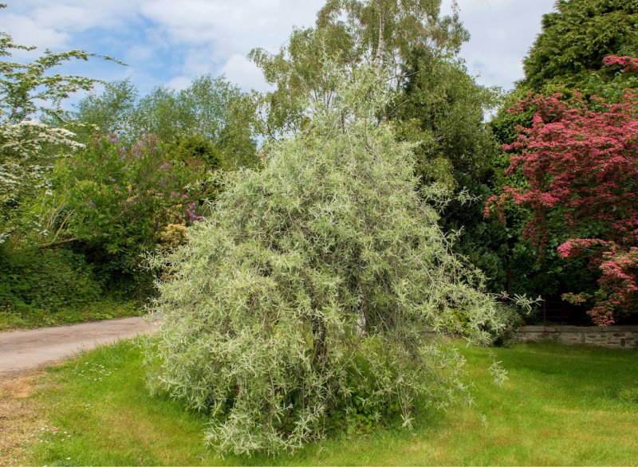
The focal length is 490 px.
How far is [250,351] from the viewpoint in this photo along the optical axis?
415 cm

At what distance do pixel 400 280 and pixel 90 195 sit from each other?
859 centimetres

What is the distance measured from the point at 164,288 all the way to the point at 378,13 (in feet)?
42.5

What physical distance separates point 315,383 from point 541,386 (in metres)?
4.41

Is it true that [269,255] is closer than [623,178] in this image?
Yes

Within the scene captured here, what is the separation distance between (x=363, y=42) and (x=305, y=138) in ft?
36.9

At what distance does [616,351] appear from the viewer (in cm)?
1057

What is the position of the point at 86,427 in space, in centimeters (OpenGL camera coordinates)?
(-226, -189, -471)

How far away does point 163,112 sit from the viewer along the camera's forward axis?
104ft

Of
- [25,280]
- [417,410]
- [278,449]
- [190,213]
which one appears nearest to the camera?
[278,449]

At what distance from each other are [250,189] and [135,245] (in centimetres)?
797

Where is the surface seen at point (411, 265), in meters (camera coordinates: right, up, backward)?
(0.98, -0.34, -5.11)

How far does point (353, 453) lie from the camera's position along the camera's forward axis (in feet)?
15.3

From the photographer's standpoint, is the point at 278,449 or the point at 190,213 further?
the point at 190,213

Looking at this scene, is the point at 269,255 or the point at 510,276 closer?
the point at 269,255

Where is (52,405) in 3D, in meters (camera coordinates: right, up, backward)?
(-2.77, -1.79, -5.04)

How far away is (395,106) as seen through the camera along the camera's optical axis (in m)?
12.7

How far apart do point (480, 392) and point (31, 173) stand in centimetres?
802

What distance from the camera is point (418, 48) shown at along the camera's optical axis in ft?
43.3

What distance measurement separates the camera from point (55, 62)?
353 inches

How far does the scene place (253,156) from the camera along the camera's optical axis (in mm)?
18656

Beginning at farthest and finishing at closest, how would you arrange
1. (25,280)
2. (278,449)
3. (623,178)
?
(25,280) > (623,178) > (278,449)

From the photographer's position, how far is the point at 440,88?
12219mm
